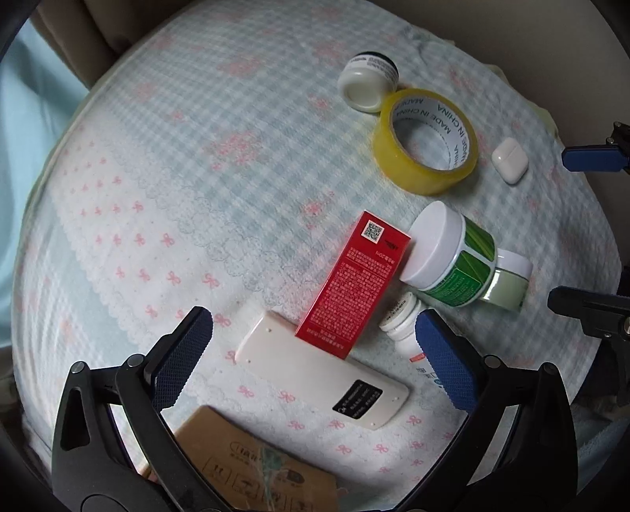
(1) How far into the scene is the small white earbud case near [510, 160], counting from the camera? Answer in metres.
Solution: Maybe 0.205 metres.
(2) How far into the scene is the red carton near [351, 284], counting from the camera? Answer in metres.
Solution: Maybe 0.166 metres.
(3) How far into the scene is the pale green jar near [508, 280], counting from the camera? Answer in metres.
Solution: Maybe 0.143 metres.
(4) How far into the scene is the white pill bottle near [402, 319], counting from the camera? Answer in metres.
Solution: Maybe 0.179 metres.
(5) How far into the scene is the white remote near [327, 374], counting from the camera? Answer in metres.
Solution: Maybe 0.195 metres.
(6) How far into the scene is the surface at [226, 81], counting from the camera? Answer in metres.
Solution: Maybe 0.242 metres.
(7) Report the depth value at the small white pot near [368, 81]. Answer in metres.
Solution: The camera is 0.192 metres from the small white pot near [368, 81].
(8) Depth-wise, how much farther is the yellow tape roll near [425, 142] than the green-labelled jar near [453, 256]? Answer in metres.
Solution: Around 0.078 metres deeper.
